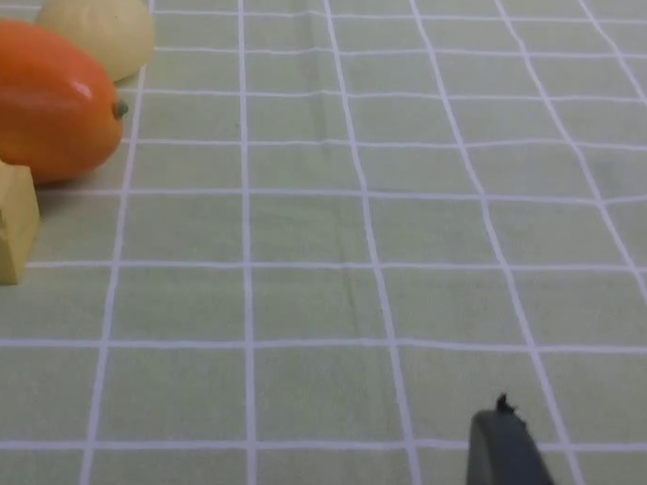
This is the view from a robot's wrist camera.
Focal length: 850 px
In this image, the depth of the spot at pixel (x=147, y=139) is roughly 36.6 cm.
Of the two, the spot at pixel (x=107, y=287) and the spot at pixel (x=636, y=239), the one nearest the camera is the spot at pixel (x=107, y=287).
When the spot at pixel (x=1, y=13) and the spot at pixel (x=146, y=443) are compared by distance to the camera, the closer is the spot at pixel (x=146, y=443).
